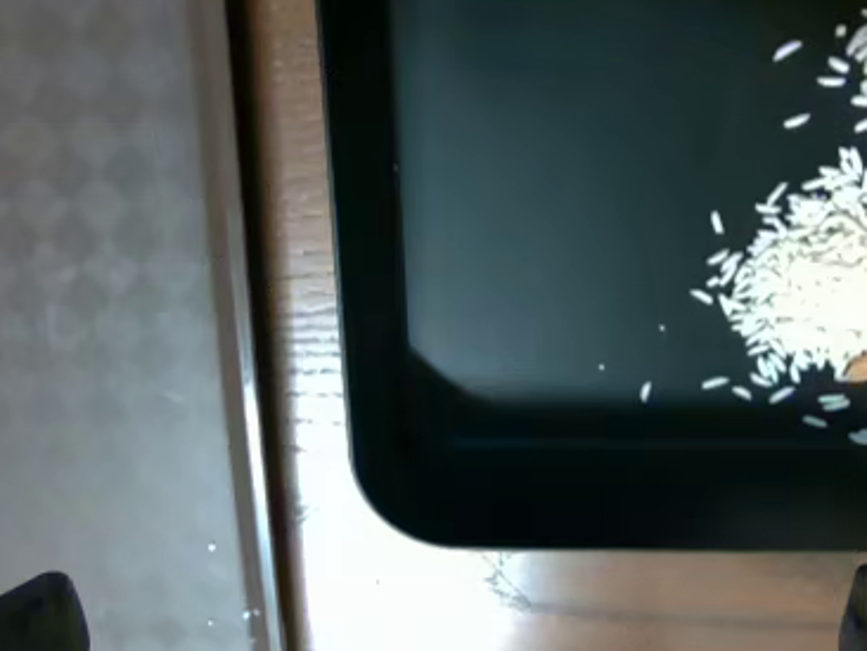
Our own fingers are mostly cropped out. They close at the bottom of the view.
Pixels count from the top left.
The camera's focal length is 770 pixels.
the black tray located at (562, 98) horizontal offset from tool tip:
Right: 1.1 inches.
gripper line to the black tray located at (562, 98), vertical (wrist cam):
Up: 2.0 inches.
